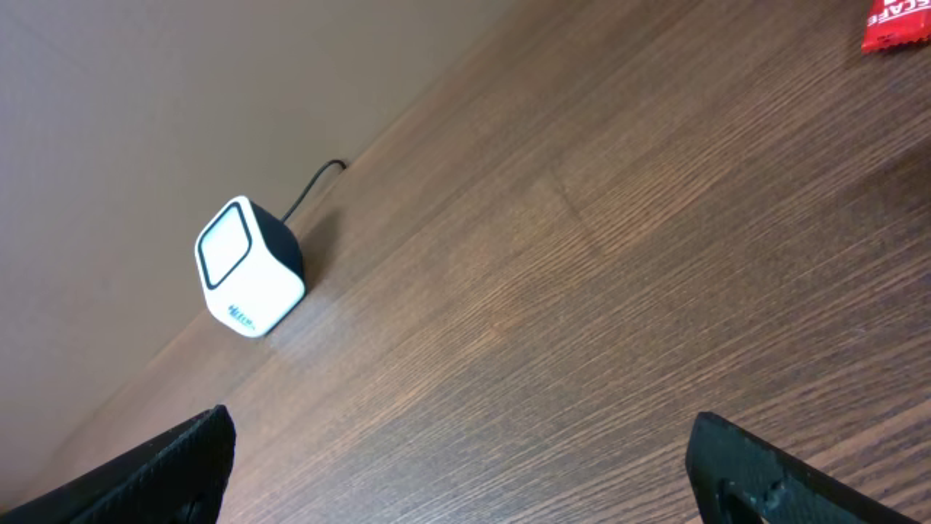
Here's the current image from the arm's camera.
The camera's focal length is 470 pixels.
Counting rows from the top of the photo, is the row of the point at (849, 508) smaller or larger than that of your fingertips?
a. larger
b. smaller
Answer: a
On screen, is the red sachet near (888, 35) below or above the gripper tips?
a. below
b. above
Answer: b
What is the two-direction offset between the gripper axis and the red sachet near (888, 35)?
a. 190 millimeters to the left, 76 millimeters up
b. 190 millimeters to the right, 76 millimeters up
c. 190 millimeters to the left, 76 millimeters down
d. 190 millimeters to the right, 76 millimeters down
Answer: b
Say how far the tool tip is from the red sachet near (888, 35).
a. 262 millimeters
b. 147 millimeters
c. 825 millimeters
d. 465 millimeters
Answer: a
